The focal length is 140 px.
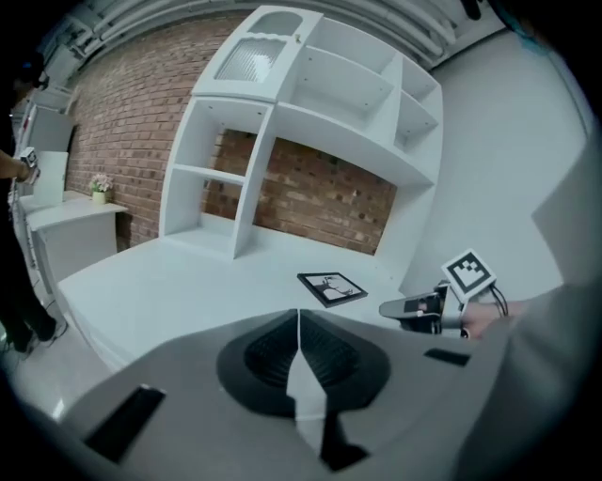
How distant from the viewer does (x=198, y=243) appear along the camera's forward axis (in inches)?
17.09

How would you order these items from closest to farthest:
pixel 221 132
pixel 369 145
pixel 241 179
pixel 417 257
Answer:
pixel 241 179
pixel 369 145
pixel 417 257
pixel 221 132

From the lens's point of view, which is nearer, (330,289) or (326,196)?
(330,289)

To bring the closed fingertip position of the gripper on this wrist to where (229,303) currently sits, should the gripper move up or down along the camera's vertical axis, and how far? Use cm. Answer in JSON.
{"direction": "down", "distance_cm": 7.5}

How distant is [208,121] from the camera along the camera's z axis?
0.40 meters

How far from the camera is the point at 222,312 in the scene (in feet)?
0.75

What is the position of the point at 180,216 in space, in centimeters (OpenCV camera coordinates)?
(-46.0, -9.2, 45.2)

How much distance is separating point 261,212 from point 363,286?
1.922 ft

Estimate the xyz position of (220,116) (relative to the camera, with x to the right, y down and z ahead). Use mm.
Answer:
(-301, -476, 401)

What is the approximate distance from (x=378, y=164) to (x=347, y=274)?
50.8cm

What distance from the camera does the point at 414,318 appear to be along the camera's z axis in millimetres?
167

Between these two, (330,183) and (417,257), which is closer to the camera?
(417,257)

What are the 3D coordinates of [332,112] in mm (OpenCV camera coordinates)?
(166, -636, 552)

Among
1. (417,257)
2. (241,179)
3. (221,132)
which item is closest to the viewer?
(241,179)

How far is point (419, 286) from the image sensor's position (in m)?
0.48

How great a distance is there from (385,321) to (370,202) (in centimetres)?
65.8

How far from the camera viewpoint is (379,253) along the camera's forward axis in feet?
2.42

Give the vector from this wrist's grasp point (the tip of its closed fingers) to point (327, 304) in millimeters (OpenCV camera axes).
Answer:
(64, 109, 225)

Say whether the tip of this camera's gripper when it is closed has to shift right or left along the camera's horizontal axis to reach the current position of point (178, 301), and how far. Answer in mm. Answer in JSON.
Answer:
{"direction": "left", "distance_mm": 234}

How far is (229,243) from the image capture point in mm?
517

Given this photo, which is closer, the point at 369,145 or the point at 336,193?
the point at 369,145

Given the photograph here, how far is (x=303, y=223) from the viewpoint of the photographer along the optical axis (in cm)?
75.3

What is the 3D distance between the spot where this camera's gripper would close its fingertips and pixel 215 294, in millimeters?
248

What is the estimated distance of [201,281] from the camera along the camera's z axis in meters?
0.28

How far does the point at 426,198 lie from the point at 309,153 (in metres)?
0.60

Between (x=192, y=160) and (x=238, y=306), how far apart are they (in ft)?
1.76

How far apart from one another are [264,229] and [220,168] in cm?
40.0
